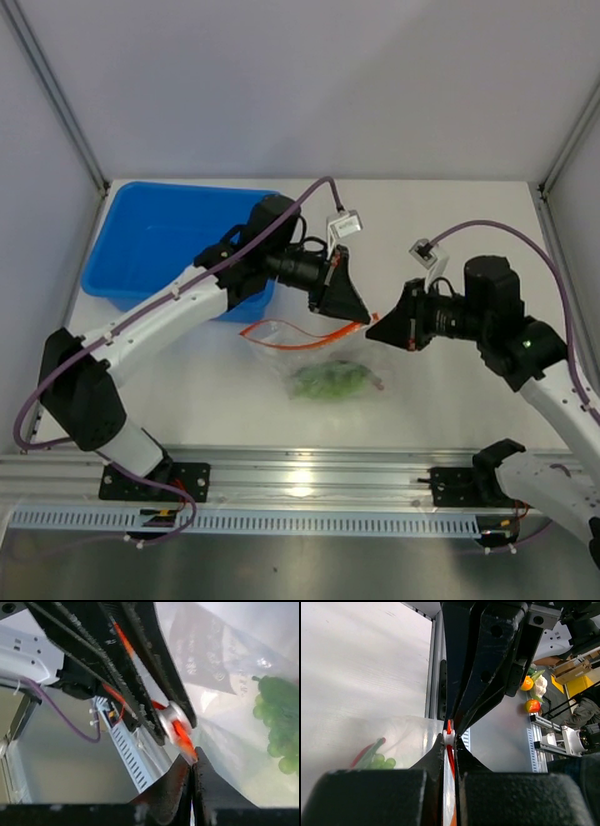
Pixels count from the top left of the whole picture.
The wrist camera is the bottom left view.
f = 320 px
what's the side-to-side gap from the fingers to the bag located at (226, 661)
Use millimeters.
Laterally, the bag located at (226, 661) lies away from the gripper tips by 50 millimeters to the right.
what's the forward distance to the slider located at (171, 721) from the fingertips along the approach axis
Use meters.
In the pointing direction, the distance still to close between the jaws and the slider located at (171, 721) is 0.005 meters.
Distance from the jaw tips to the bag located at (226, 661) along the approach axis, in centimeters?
The remaining forward travel before the fingers are even with the bag located at (226, 661) is 28.1 centimeters.
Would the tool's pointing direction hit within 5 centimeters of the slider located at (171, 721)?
Yes.
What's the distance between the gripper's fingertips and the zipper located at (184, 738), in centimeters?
Distance from the claw tips to the zipper located at (184, 738) is estimated at 1.7 centimeters.
